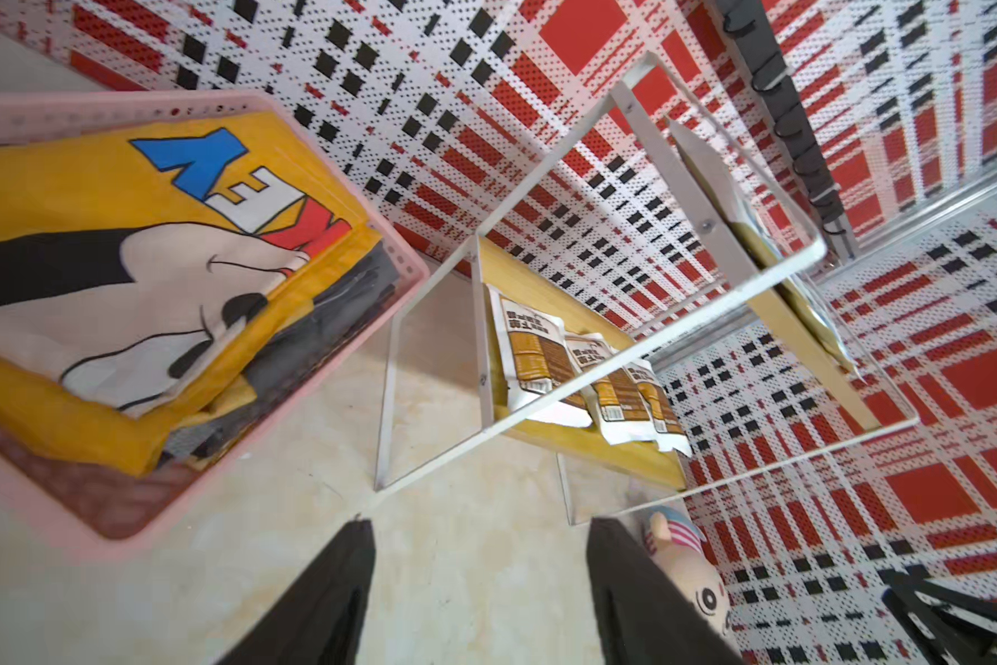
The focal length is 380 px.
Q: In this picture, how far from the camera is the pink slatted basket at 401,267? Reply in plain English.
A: 17.1 inches or so.
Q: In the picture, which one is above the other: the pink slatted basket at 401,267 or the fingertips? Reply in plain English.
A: The pink slatted basket at 401,267 appears above the fingertips in the picture.
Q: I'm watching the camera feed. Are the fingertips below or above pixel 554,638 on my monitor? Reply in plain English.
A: The fingertips appear above pixel 554,638 in the frame.
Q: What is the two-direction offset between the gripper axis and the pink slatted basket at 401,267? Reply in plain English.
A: Move the gripper 3.5 inches to the left and 2.1 inches down.
